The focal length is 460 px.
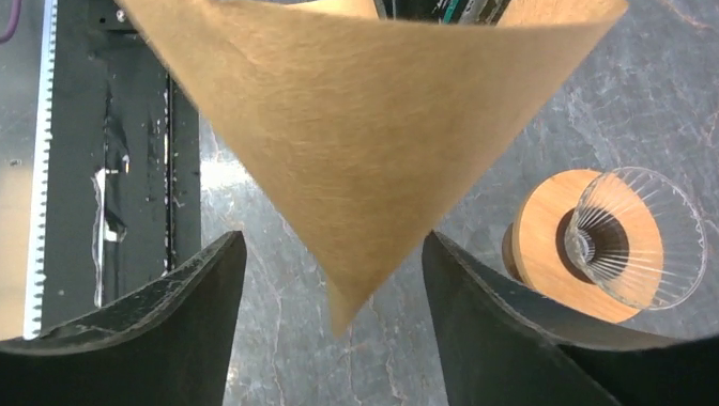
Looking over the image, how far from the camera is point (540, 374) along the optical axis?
67mm

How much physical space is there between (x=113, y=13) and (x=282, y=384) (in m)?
0.424

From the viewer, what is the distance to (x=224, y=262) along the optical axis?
0.122m

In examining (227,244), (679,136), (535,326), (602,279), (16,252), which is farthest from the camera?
(679,136)

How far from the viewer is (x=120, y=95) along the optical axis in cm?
46.5

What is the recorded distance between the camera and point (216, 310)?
0.115 m

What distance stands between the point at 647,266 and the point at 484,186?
7.40 inches

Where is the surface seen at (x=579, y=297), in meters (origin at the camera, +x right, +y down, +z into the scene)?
(0.163, 0.070, 0.352)

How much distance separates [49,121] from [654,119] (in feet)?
2.243

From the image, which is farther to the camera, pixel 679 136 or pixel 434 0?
pixel 679 136

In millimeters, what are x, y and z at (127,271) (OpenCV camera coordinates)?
(-224, 67, 436)

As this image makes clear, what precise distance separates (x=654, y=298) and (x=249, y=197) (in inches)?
14.14

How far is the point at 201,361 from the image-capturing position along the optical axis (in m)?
0.103

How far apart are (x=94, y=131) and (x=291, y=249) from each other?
0.233m

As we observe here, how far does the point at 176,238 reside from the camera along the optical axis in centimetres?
45.3

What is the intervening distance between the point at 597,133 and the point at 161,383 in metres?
0.580

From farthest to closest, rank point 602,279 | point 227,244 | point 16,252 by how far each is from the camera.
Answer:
point 16,252
point 602,279
point 227,244

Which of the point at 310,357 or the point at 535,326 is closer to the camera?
the point at 535,326

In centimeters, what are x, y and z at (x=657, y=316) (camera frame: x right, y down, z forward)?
(32.6, 12.4, 52.0)

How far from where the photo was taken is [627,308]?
1.169 feet

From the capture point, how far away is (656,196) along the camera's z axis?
1.121 feet

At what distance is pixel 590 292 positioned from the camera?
0.354 metres
